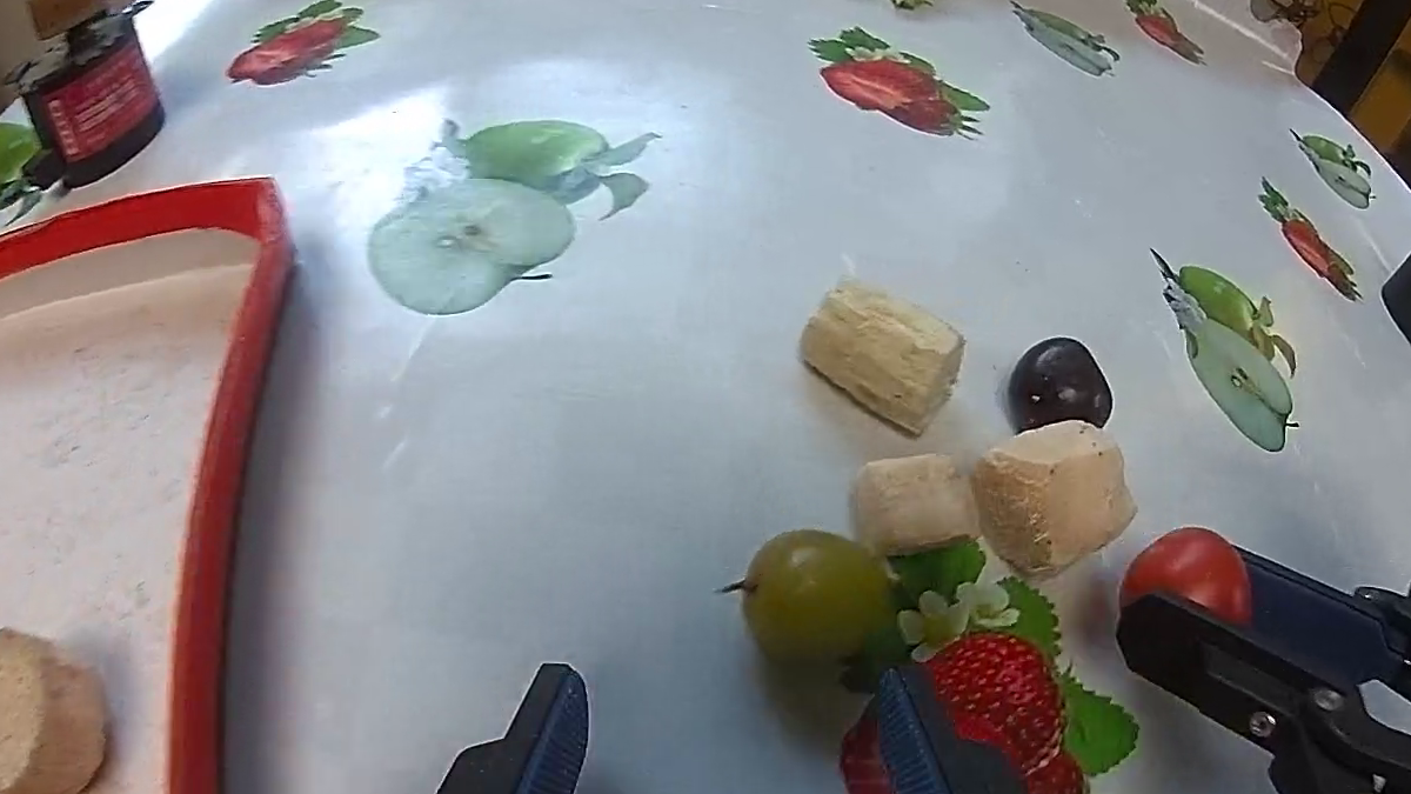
Query: How wide is the green fruit where the fingers would close on it in centimetres? No need to be exact. Answer in JSON.
Result: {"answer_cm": 3}
Query: Distance between the red-rimmed tray at x=233, y=380 and the green fruit at x=811, y=592 please
Answer in centimetres. No need to be exact. Answer in JSON.
Result: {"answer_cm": 13}
